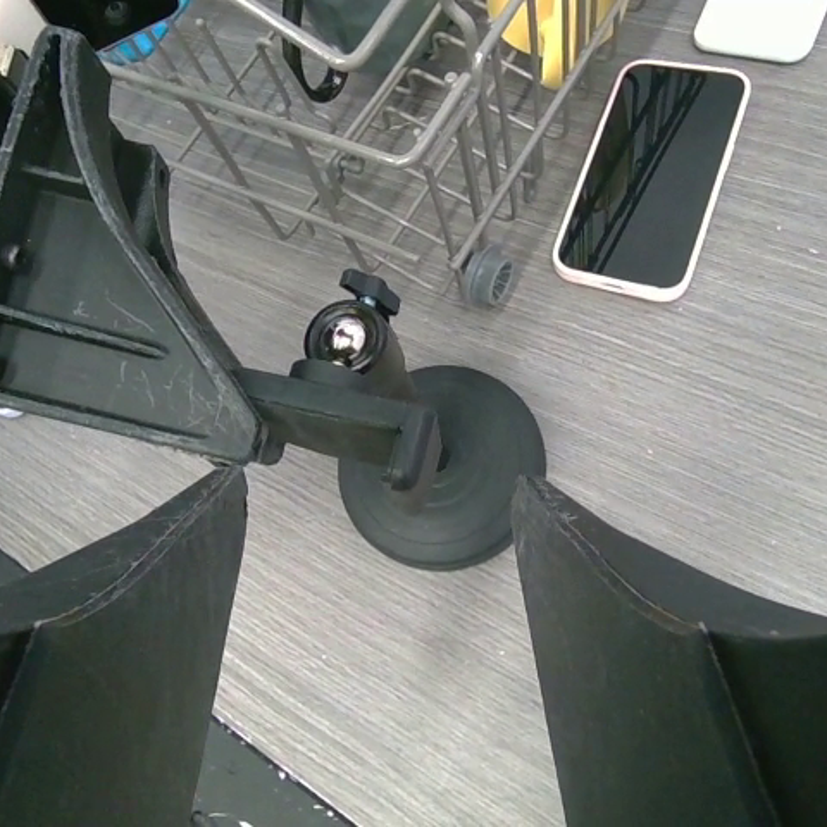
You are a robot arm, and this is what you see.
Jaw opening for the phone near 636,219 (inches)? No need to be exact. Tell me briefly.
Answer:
From the image, the width of the phone near 636,219 is estimated at 3 in.
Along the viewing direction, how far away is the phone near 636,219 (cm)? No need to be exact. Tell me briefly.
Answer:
Looking through the camera, the phone near 636,219 is about 38 cm away.
